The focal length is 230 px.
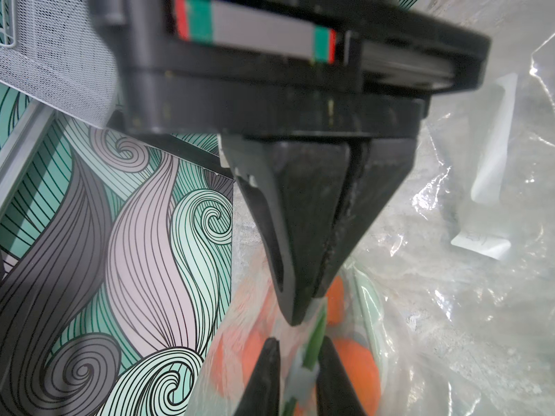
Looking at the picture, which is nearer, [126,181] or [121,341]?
[121,341]

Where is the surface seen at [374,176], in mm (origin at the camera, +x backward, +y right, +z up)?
(-63, 27, 8)

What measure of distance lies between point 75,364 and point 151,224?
239mm

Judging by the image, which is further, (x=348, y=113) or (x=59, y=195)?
(x=59, y=195)

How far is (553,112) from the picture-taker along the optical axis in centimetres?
17.6

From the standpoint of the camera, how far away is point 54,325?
374mm

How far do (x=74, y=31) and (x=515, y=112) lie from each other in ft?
1.703

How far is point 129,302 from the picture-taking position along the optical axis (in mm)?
442

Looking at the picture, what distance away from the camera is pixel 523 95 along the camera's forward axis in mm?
194

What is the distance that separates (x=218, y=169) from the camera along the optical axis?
66.4 centimetres

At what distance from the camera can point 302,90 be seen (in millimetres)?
49

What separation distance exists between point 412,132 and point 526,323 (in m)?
0.212

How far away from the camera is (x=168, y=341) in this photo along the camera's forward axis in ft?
1.483

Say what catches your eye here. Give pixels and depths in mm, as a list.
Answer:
- green zip strip [318, 335]: 87 mm

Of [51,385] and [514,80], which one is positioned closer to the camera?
[514,80]

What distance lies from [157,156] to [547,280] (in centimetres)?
66.6

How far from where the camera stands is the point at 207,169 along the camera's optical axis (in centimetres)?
65.1

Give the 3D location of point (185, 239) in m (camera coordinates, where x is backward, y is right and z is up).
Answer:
(-0.547, -0.205, -0.068)
